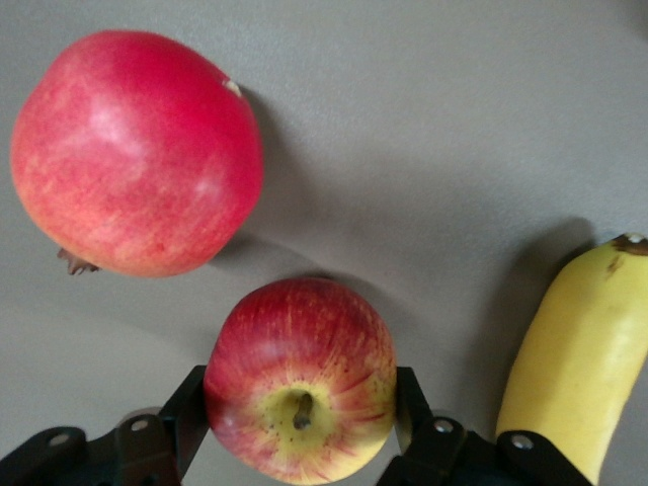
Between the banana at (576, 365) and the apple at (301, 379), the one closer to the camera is the apple.
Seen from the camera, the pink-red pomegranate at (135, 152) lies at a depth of 103 mm.
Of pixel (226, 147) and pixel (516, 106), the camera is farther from pixel (516, 106).
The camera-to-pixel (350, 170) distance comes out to 171 mm.
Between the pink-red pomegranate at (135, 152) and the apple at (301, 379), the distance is 84 mm.
